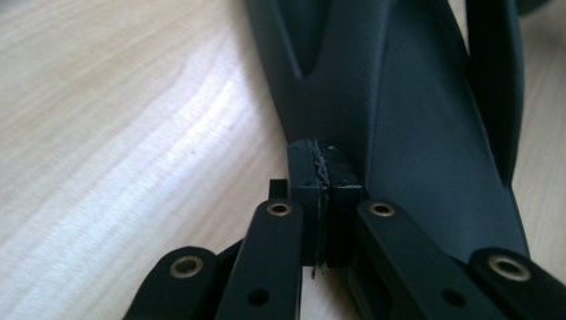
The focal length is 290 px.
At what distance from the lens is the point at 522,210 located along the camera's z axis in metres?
0.165

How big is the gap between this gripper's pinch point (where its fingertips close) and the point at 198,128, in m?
0.051

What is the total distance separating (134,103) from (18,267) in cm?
6.8

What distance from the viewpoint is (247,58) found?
13.9cm

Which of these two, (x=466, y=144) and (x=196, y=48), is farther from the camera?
(x=466, y=144)

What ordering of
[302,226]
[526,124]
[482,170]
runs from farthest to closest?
[526,124]
[482,170]
[302,226]

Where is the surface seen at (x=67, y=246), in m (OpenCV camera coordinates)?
(-0.075, 0.030, 0.099)

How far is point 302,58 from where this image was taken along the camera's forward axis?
0.369 ft

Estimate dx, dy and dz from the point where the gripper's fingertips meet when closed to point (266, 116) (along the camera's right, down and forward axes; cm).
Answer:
(-1.7, -2.8, 2.1)

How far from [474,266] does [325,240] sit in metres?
0.037

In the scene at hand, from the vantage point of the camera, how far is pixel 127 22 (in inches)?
5.01

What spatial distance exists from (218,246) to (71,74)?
9.0 centimetres

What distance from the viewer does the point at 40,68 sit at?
11.2cm

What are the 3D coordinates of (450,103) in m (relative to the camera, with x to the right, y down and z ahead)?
(0.093, -0.032, 0.160)

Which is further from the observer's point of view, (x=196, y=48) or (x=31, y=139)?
(x=196, y=48)

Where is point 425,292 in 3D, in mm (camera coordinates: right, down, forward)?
(24, 22, 49)

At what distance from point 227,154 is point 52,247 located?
69 mm

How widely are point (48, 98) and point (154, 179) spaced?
0.050 m

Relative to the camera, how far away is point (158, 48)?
128 millimetres

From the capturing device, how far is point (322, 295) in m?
0.118

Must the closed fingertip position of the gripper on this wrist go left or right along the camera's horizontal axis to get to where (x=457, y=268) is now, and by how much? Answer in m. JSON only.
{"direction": "right", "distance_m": 0.023}

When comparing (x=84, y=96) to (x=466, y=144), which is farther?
(x=466, y=144)

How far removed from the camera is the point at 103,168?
10.9cm

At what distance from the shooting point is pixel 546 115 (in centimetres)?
19.4

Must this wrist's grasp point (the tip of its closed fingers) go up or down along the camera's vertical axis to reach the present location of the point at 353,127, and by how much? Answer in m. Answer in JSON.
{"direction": "up", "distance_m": 0.018}

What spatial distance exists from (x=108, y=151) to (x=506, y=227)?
0.198 m

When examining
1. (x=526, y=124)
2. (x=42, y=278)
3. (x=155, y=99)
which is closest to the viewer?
(x=42, y=278)
